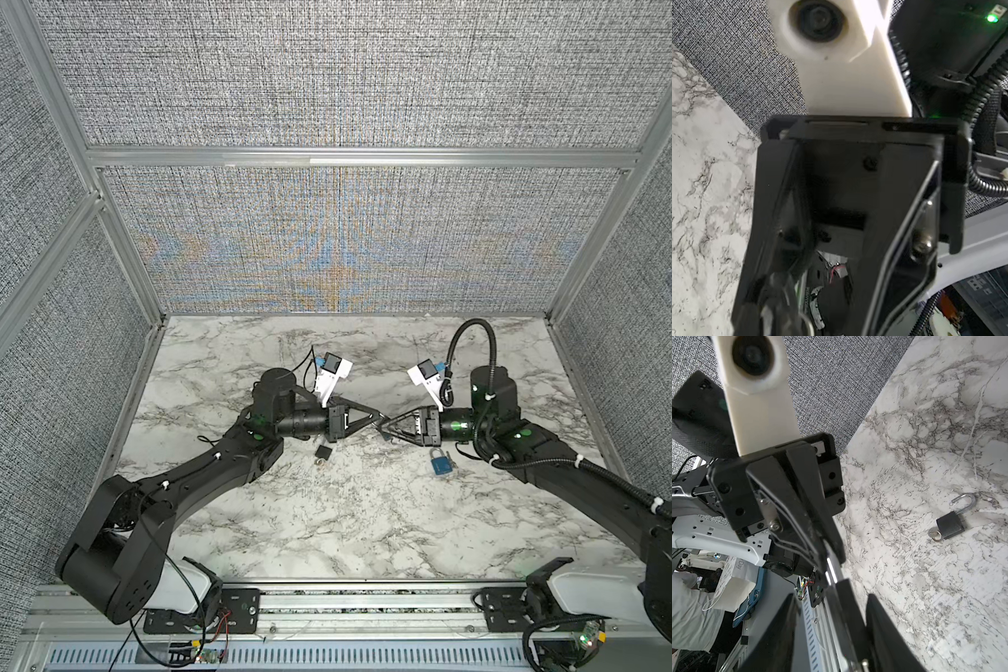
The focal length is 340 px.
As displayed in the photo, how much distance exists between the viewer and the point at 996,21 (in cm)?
19.0

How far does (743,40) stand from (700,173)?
30.1cm

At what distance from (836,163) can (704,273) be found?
0.933ft

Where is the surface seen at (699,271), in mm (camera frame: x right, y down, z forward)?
(-162, 111, 368)

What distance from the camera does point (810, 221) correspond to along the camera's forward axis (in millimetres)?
180

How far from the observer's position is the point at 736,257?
17.07 inches

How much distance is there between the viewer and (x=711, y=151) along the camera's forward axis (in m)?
0.499

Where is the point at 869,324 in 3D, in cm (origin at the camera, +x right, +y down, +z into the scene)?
(0.7, 4.5, 11.3)

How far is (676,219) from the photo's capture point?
376 mm

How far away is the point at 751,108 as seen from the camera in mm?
693

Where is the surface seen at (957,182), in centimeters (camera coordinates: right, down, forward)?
(4.9, 0.5, 16.6)

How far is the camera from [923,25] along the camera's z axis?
0.663ft

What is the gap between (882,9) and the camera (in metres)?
0.134

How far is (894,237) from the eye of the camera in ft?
0.415

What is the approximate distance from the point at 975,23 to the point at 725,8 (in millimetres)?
543
